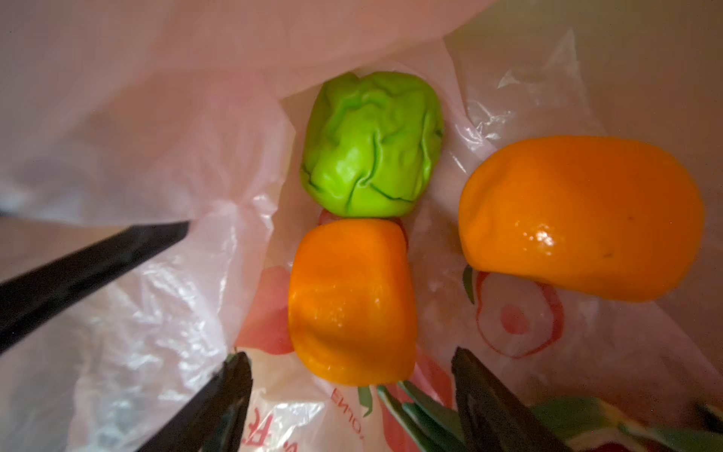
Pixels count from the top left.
Guess how far the larger orange at x=578, y=219 is from the lens. Tell me briefly.
3.1 inches or so.
Can you estimate how far the larger orange at x=578, y=219 is from the knobbly green fruit at x=371, y=144? Answer in a sentence.
It comes to 3.0 inches.
Estimate how far the squarish orange fruit at x=353, y=302 lies from the spot at x=351, y=393 in the physical scene. Answer in a sentence.
I'd say 2.3 inches.
Length of the straight line joining the spot at x=501, y=163 and the spot at x=614, y=356? Tell me briefly.
Around 4.5 inches, point to point.
What's the camera's distance to the knobbly green fruit at x=371, y=144? Answer in a sentence.
The depth is 4.2 inches.
The squarish orange fruit at x=353, y=302 — depth? Answer in a sentence.
It's about 4.0 inches away.
The spot at x=501, y=163 further away than the spot at x=614, y=356? Reply YES or NO.
NO.
Please report the distance between the lens and the spot at x=291, y=314. Tell me briefly.
Around 4.3 inches.
